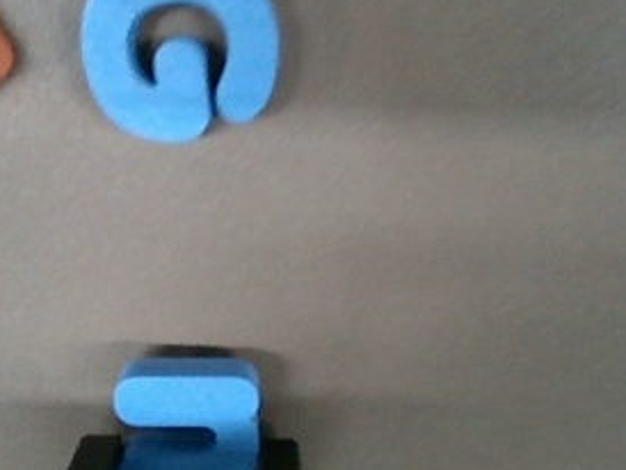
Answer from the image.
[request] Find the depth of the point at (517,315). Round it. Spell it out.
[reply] seventeen centimetres
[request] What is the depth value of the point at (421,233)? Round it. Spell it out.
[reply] seventeen centimetres
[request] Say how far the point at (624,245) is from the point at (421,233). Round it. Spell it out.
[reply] four centimetres
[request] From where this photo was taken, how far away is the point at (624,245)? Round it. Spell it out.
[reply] seventeen centimetres
